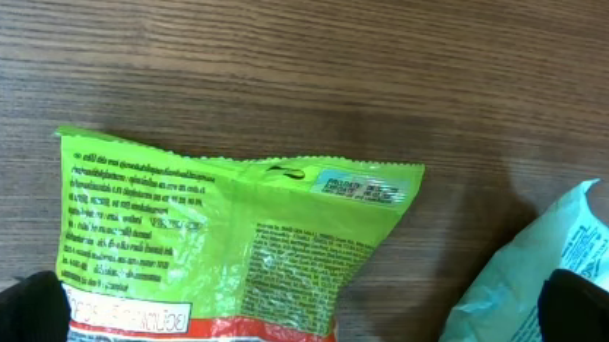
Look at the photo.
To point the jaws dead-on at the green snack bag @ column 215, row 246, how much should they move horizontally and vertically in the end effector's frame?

left: 3.4 centimetres and down: 4.6 centimetres

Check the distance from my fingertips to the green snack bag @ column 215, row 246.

9.1 centimetres

